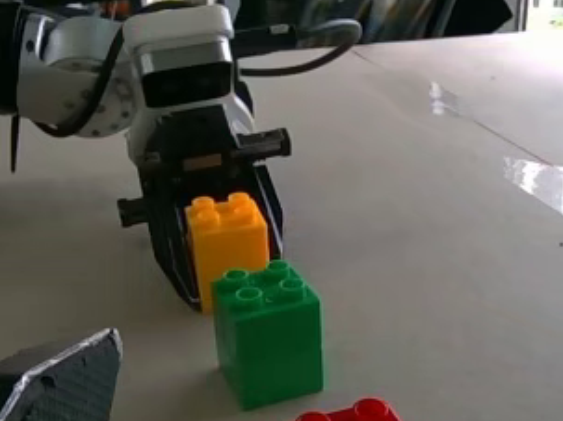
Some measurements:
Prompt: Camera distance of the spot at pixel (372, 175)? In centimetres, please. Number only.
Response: 45.3

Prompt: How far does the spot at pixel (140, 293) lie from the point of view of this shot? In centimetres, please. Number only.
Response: 33.4

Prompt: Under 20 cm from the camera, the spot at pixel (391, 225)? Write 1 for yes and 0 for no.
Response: 0

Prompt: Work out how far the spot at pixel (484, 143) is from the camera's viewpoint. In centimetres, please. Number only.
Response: 50.0

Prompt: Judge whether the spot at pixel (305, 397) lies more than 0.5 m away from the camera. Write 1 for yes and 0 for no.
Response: 0

